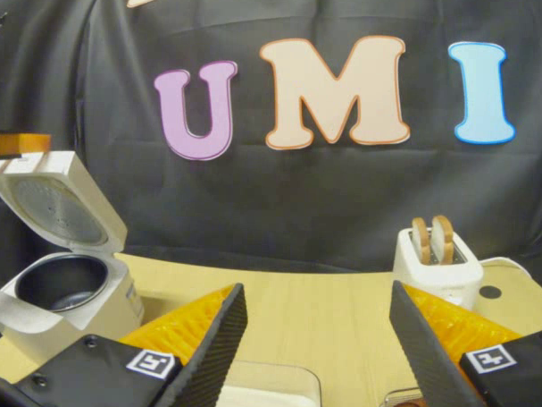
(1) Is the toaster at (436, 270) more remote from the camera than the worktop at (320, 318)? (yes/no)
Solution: no
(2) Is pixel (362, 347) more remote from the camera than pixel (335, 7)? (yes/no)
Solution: no
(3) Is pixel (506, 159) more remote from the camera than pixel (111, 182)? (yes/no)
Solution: no
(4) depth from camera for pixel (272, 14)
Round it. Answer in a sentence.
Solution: In this image, the depth of pixel (272, 14) is roughly 0.62 m.
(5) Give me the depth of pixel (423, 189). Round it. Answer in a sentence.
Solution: Pixel (423, 189) appears at a camera distance of 0.66 m.
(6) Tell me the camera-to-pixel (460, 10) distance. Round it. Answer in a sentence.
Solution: In this image, the depth of pixel (460, 10) is roughly 0.49 m.
